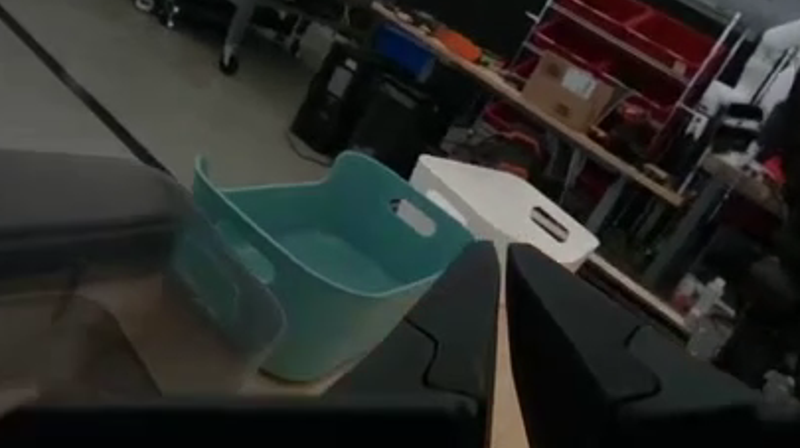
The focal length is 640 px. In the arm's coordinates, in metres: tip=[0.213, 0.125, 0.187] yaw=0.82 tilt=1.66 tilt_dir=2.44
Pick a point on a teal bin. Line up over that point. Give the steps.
Teal bin: at (307, 279)
Spot straight below the gripper: below the image
Error right in the image ~ -0.026 m
Error up in the image ~ 0.201 m
Image right, in the arm's axes = (cos(yaw), sin(yaw)) = (cos(0.82), sin(0.82)) = (0.682, 0.731)
Image up, in the arm's axes = (-sin(yaw), cos(yaw)) = (-0.731, 0.682)
Move = error right * image right + error up * image up = -0.026 * (0.682, 0.731) + 0.201 * (-0.731, 0.682) = (-0.165, 0.118) m
New position = tip + move = (0.213, 0.125) + (-0.165, 0.118) = (0.048, 0.243) m
Distance to move = sqrt((-0.165)**2 + 0.118**2) = 0.203 m
Lined up before moving (within 0.02 m)? 0.203 >= 0.02, so no
